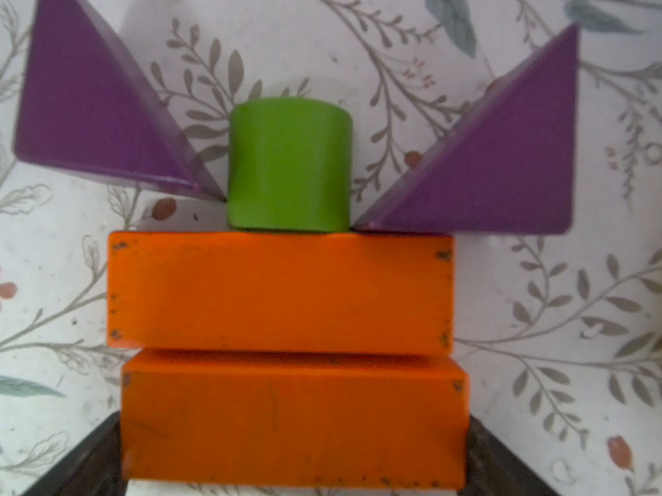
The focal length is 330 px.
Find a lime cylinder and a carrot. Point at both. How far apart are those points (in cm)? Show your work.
Lime cylinder: pixel (289, 165), depth ≈ 8.2 cm
Carrot: pixel (289, 261), depth ≈ 8.4 cm
Gap across the image ≈ 2.2 cm
Depth gap = 8.4 - 8.2 = 0.2 cm
Distance = sqrt(gap across the image^2 + depth gap^2) = sqrt(2.2^2 + 0.2^2) = 2.2 cm
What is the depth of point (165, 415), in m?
0.08
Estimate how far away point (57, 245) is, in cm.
10.1
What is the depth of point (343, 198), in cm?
8.8
